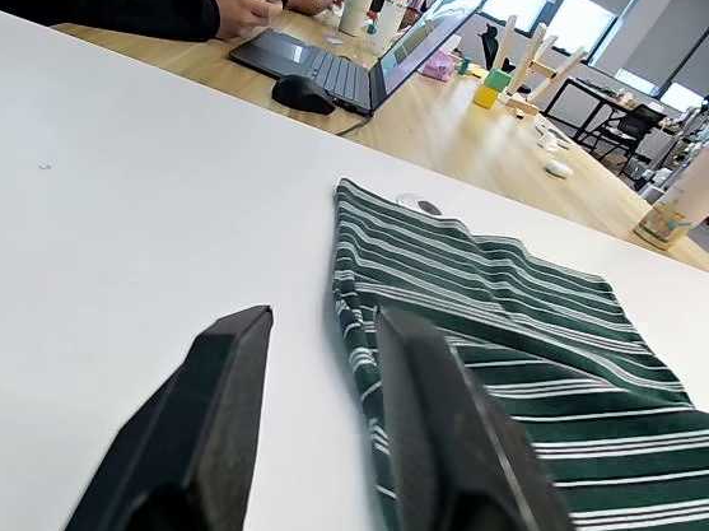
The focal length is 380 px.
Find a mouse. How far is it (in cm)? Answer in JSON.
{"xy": [304, 94], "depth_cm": 51.1}
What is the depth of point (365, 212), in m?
0.350
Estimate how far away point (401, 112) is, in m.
0.671
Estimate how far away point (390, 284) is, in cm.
28.6
